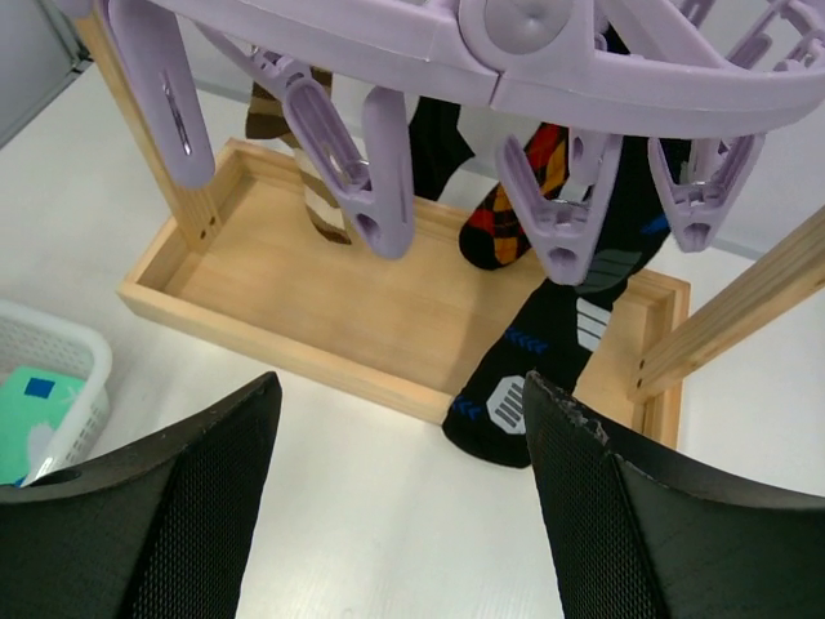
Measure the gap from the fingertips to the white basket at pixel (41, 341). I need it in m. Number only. 0.438
